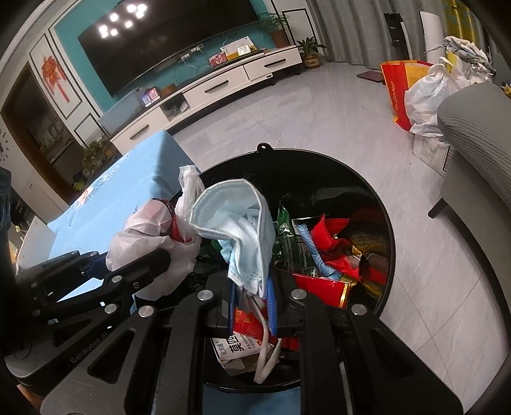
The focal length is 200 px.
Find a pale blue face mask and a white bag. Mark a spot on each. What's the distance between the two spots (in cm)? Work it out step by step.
Pale blue face mask: pixel (231, 212), depth ≈ 10.0 cm
White bag: pixel (139, 238), depth ≈ 11.4 cm
Offset in the image plane ≈ 6.7 cm
Depth offset = 11.4 - 10.0 = 1.4 cm
Distance = √(offset in the image plane² + depth offset²) = √(6.7² + 1.4²) = 6.8 cm
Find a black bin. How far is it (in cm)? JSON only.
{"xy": [311, 183], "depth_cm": 19.9}
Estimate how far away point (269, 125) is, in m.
1.146
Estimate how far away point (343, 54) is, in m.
1.571
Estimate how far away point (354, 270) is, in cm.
18.1
